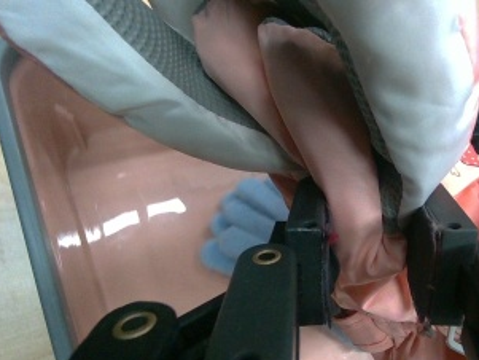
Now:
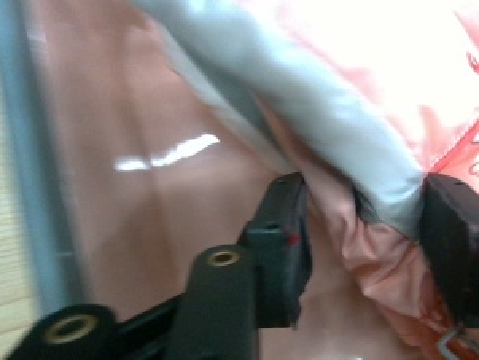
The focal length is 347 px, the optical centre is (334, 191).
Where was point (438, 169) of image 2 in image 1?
hidden
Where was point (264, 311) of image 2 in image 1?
on the gripper
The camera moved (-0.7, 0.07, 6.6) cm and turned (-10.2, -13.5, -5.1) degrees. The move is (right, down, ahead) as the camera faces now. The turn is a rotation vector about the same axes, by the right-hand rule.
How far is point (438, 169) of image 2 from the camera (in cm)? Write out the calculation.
In image 1: hidden, so can't triangulate
Depth by eye: about 10.9 cm
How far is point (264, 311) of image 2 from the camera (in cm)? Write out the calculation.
In image 1: it moves with the camera, so can't triangulate
Depth by eye: about 7.7 cm
